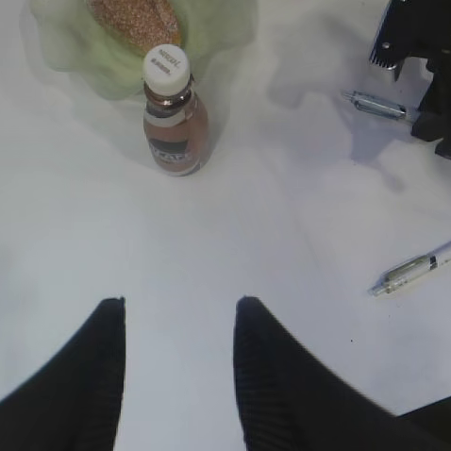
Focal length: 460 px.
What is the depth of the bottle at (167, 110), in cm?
39.1
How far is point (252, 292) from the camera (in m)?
0.43
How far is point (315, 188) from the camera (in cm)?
44.9
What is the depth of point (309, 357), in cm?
9.0
